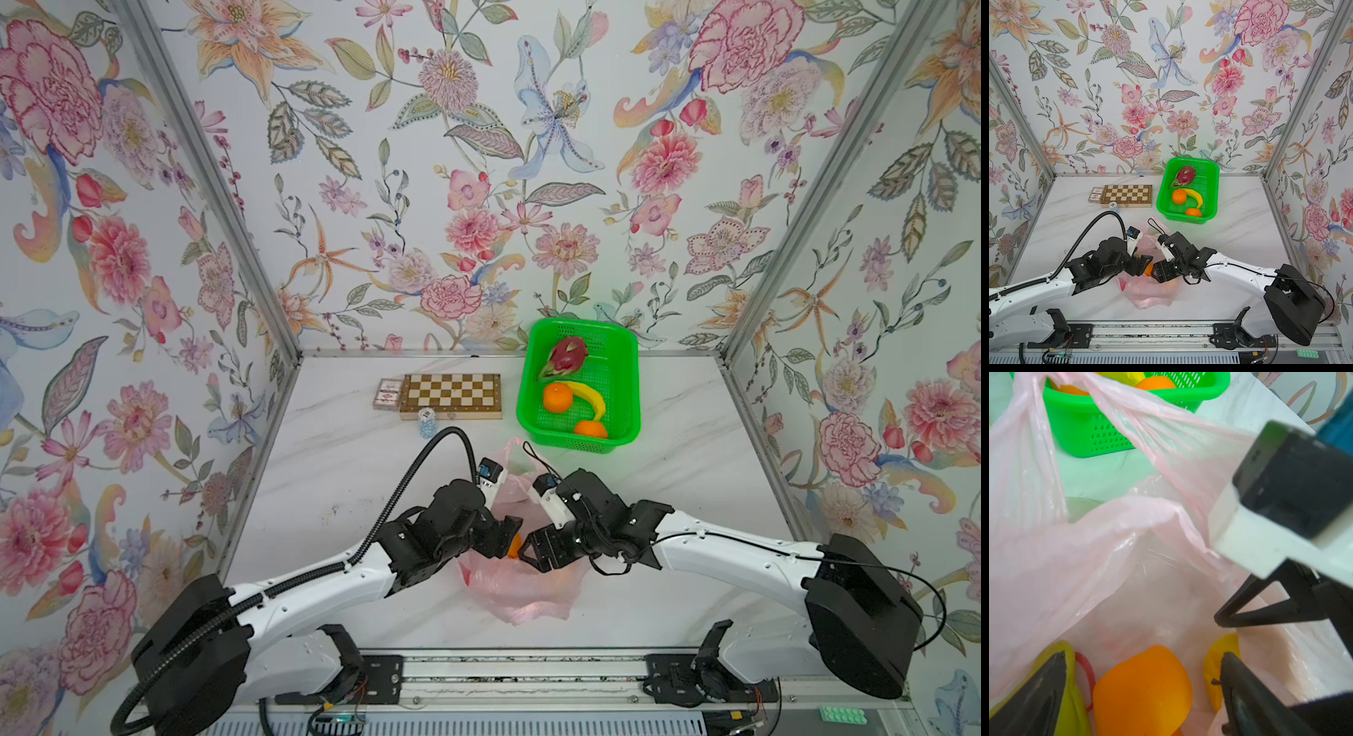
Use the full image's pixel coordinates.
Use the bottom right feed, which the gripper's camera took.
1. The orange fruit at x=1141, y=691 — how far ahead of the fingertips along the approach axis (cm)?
2.1
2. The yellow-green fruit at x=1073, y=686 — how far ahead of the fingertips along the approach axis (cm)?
3.3
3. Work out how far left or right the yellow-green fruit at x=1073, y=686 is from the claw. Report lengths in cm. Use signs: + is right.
-5.2
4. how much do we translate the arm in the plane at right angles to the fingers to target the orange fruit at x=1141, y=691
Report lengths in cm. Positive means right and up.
+0.0, -5.3
